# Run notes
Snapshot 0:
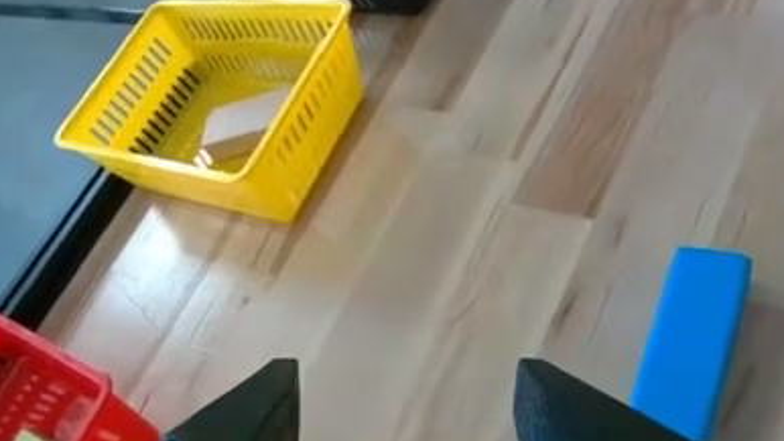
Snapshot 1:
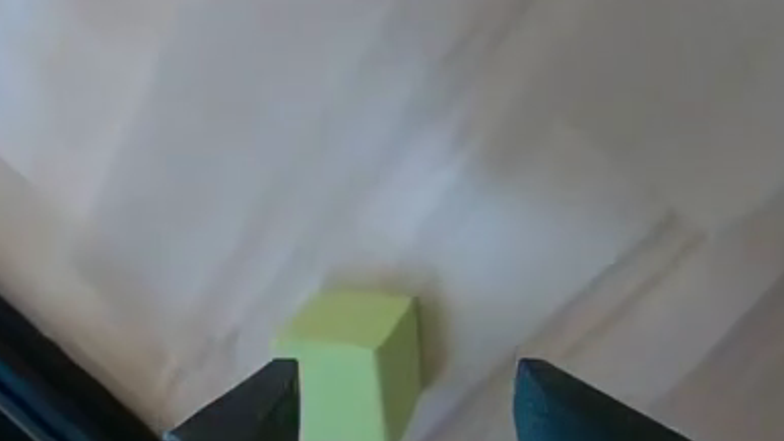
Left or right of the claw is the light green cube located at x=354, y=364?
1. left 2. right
1.
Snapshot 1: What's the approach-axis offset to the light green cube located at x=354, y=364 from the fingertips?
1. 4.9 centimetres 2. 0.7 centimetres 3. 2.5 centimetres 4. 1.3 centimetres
1.
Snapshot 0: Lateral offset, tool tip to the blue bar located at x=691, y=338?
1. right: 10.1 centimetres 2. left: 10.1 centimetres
1.
